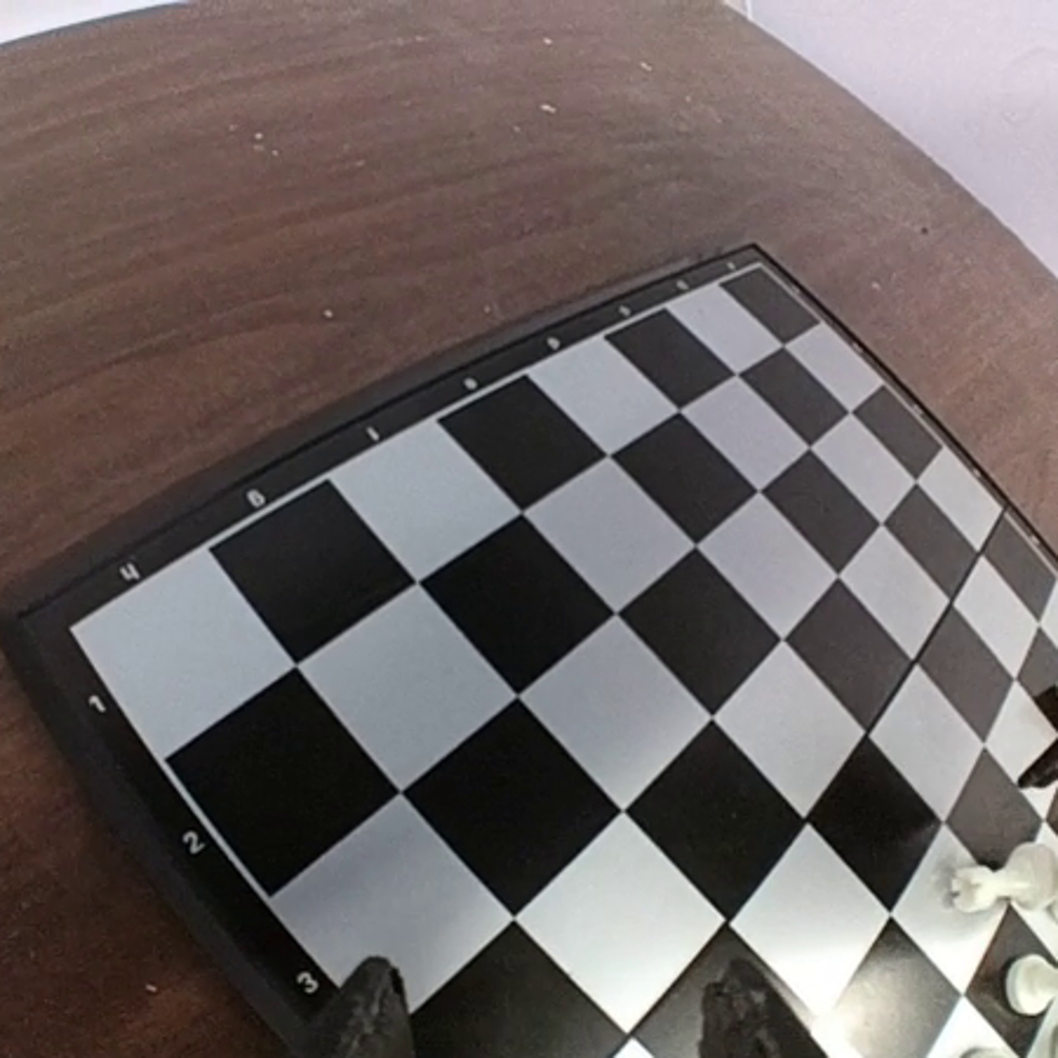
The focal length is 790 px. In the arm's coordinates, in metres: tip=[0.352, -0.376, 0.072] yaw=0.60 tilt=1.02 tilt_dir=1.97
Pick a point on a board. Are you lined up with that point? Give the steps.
Board: at (626, 657)
Spot straight below the gripper: (482, 1005)
Offset right in the picture ≈ 0.028 m
Offset up in the picture ≈ 0.074 m
Picture right, in the arm's axes = (cos(yaw), sin(yaw)) = (cos(0.60), sin(0.60)) = (0.825, 0.565)
Picture up, in the arm's axes = (-sin(yaw), cos(yaw)) = (-0.565, 0.825)
Move = offset right * picture right + offset up * picture up = 0.028 * (0.825, 0.565) + 0.074 * (-0.565, 0.825) = (-0.019, 0.077) m
Goal = tip + move = (0.352, -0.376) + (-0.019, 0.077) = (0.333, -0.299) m
Distance to move = sqrt((-0.019)^2 + 0.077^2) = 0.079 m
Lined up (within 0.02 m)? 0.079 >= 0.02, so no
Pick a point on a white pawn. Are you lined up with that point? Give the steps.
White pawn: at (1033, 981)
Spot straight below the gripper: (482, 1005)
Offset right in the picture ≈ 0.139 m
Offset up in the picture ≈ -0.003 m
Picture right, in the arm's axes = (cos(yaw), sin(yaw)) = (cos(0.60), sin(0.60)) = (0.825, 0.565)
Picture up, in the arm's axes = (-sin(yaw), cos(yaw)) = (-0.565, 0.825)
Move = offset right * picture right + offset up * picture up = 0.139 * (0.825, 0.565) + (-0.003) * (-0.565, 0.825) = (0.116, 0.076) m
Goal = tip + move = (0.352, -0.376) + (0.116, 0.076) = (0.468, -0.300) m
Distance to move = sqrt(0.116^2 + 0.076^2) = 0.139 m
Lined up (within 0.02 m)? 0.139 >= 0.02, so no
